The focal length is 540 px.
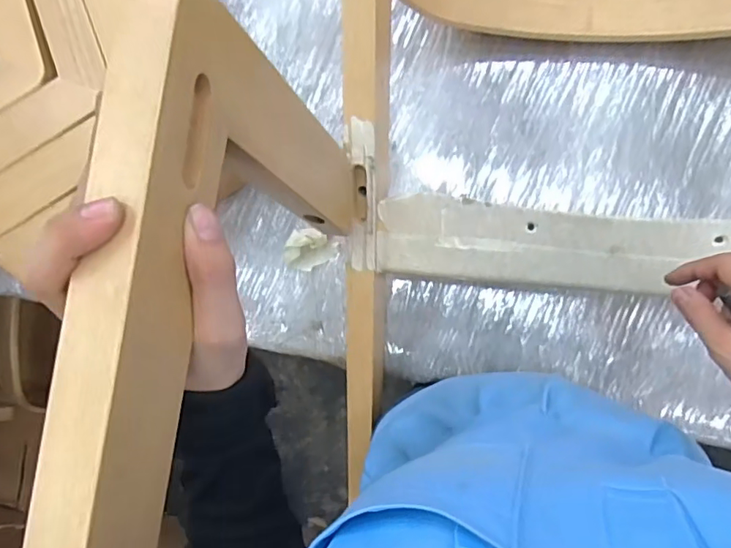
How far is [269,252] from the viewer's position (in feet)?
2.202

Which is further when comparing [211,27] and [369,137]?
[369,137]

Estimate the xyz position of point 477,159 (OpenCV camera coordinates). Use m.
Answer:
(0.130, -0.129, 0.645)

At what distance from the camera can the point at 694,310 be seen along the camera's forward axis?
0.385 meters

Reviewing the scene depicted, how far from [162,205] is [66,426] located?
9.2 cm

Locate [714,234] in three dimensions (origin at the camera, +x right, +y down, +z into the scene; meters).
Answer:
(0.305, -0.032, 0.479)

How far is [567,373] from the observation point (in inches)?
24.05

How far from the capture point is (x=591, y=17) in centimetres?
61.8

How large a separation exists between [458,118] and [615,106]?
0.173 m

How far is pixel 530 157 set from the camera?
63.8 cm

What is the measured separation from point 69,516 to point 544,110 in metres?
0.612

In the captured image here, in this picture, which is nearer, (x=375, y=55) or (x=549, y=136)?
(x=375, y=55)

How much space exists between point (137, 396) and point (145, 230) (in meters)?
0.065

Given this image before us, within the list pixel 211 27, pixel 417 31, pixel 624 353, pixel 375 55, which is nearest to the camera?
pixel 211 27

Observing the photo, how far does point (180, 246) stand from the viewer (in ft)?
0.760

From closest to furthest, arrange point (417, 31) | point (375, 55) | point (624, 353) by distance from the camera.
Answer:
point (375, 55) < point (624, 353) < point (417, 31)

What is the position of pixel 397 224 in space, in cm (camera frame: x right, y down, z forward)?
(3.2, -4.5, 54.0)

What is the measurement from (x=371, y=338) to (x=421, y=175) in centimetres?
20.6

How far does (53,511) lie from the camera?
188 mm

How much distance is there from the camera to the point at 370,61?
483 millimetres

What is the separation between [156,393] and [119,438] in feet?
0.089

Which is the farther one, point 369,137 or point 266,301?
point 266,301

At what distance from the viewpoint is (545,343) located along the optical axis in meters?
0.617
